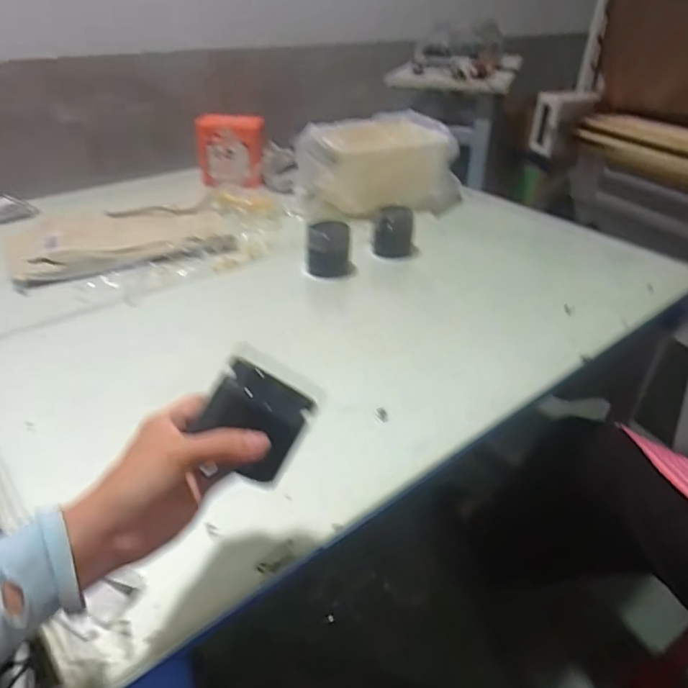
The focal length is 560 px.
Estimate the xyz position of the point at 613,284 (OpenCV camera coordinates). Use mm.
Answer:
(391, -86, 816)

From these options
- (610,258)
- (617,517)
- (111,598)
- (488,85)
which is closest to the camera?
(111,598)

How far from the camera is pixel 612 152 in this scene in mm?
1063

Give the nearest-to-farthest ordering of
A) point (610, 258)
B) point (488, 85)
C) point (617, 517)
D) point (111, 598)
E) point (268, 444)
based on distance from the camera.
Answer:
point (268, 444) → point (111, 598) → point (617, 517) → point (610, 258) → point (488, 85)

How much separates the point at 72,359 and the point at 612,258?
805 millimetres

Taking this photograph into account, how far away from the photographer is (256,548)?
1.483 feet

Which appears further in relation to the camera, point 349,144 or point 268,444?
point 349,144

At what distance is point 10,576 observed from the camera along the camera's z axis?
0.281m

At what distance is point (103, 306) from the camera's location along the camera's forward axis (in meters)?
0.745

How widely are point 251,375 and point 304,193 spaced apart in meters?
0.687

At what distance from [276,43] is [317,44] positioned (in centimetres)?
13.6

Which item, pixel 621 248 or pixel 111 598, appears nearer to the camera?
pixel 111 598

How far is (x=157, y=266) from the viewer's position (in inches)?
32.73

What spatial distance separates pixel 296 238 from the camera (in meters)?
0.954

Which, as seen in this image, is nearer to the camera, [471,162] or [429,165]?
[429,165]

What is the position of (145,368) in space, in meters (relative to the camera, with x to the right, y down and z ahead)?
(-0.260, 0.032, 0.735)

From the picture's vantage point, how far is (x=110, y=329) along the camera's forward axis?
726mm

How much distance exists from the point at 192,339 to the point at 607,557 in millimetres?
666

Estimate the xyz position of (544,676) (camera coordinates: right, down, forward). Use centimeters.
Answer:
(30.7, 50.9, 86.2)

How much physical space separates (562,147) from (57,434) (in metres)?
0.999

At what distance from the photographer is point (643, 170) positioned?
3.483 ft

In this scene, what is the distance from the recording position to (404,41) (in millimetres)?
1698

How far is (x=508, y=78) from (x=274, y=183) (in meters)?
0.662
